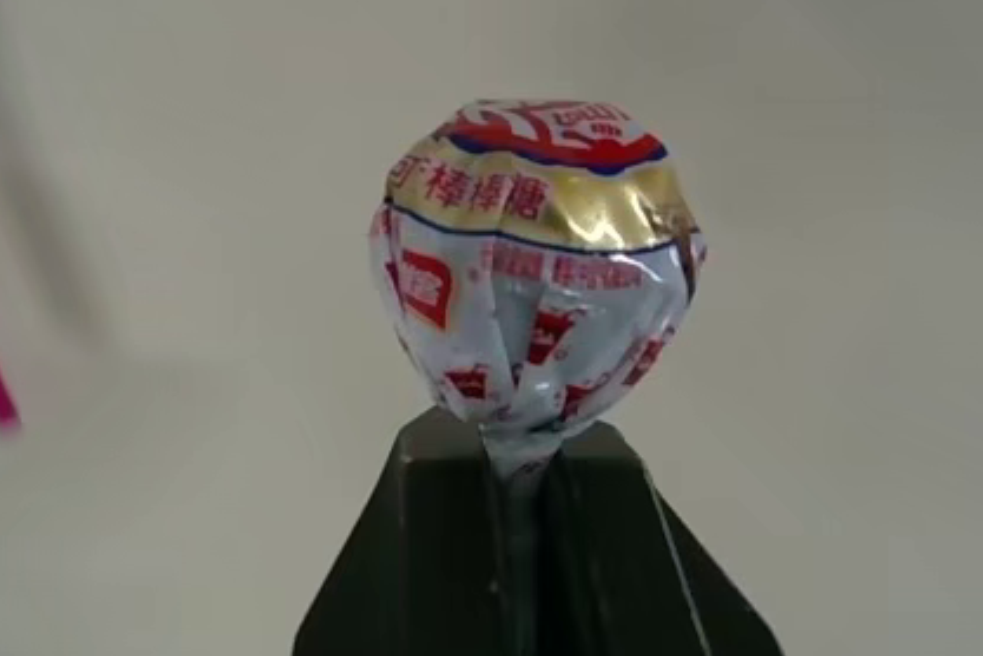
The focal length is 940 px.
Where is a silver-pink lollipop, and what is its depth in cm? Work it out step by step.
Pixel: (538, 291)
Edges: (409, 355), (671, 154)
Size in the image = sqrt((671 - 409)^2 + (355 - 154)^2) = 330 px
Real size: about 2.8 cm
Distance from the camera = focal length * real size / size in the image = 940 * 2.8 / 330 = 8.0 cm
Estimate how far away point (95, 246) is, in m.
0.160
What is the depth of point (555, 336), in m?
0.075
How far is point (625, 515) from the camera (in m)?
0.076
